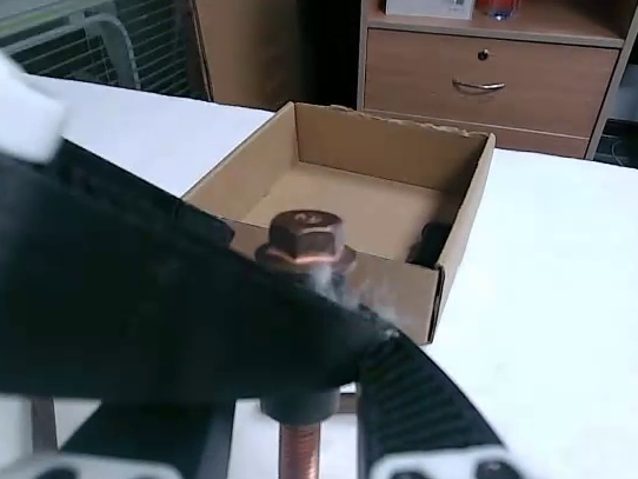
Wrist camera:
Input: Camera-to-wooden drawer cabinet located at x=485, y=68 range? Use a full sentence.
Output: Judging by eye, the wooden drawer cabinet located at x=485, y=68 is 1.060 m from the camera.
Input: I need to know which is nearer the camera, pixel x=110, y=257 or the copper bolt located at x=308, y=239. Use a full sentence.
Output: Of the two, pixel x=110, y=257 and the copper bolt located at x=308, y=239, the one nearest the camera is pixel x=110, y=257.
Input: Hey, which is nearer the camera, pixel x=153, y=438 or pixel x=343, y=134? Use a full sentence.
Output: Looking at pixel x=153, y=438 and pixel x=343, y=134, the camera sits closer to pixel x=153, y=438.
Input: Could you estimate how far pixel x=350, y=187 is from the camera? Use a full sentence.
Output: The depth at pixel x=350, y=187 is 0.397 m.
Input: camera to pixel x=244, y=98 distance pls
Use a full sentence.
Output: Pixel x=244, y=98 has a depth from the camera of 1.255 m.
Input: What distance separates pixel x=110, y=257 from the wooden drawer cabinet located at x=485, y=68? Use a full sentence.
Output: The distance from pixel x=110, y=257 to the wooden drawer cabinet located at x=485, y=68 is 1.114 m.
